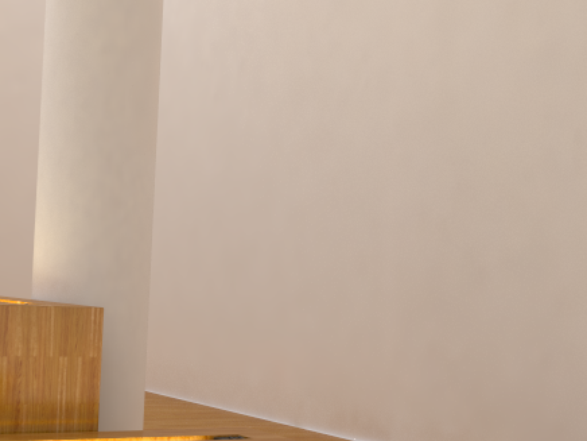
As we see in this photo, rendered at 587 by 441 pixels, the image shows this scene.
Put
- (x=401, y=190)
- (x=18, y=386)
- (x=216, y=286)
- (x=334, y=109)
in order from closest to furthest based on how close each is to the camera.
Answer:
1. (x=18, y=386)
2. (x=401, y=190)
3. (x=334, y=109)
4. (x=216, y=286)

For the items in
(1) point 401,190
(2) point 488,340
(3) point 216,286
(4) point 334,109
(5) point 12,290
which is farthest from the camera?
(5) point 12,290

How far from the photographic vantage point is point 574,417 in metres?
4.40

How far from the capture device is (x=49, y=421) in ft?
11.6

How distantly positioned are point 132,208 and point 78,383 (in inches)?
31.6

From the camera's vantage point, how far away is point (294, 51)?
6.11 m

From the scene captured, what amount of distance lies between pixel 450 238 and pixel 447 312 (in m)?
0.31

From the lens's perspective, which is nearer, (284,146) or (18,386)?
(18,386)

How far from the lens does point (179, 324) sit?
273 inches

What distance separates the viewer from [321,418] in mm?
5706

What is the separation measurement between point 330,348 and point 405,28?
1522mm

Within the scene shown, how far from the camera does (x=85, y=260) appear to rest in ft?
13.5

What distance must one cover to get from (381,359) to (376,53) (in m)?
1.40

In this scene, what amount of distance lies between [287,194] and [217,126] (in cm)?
85

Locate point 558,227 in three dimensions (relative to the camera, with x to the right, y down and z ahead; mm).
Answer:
(983, 27, 4531)

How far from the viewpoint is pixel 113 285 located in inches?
163

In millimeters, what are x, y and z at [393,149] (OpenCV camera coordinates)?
(445, -317, 5382)

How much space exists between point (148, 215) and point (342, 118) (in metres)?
1.69

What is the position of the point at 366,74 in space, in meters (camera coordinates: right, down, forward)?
(0.34, -0.67, 5.58)

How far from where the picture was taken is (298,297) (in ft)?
19.5

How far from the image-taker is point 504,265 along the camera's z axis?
4754mm

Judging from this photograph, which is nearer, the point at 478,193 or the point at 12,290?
the point at 478,193
